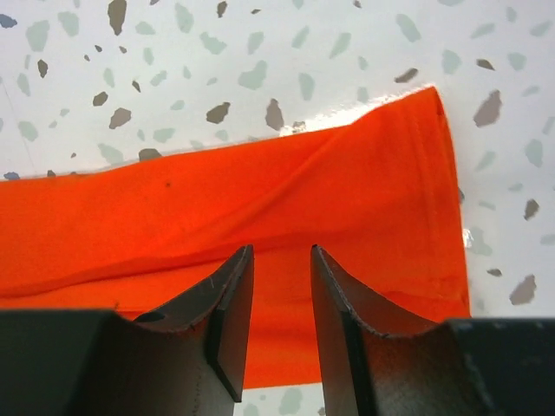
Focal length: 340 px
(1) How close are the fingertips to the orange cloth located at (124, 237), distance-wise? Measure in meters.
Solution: 0.16 m away.
